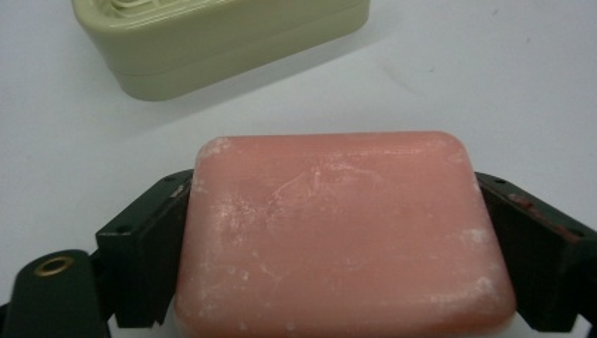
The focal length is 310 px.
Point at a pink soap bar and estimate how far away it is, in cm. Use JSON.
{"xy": [341, 247], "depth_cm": 6.7}
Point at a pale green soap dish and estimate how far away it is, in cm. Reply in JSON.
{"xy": [175, 45], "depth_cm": 11.1}
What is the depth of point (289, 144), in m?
0.080
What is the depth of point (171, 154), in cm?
11.6
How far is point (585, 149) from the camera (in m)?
0.113
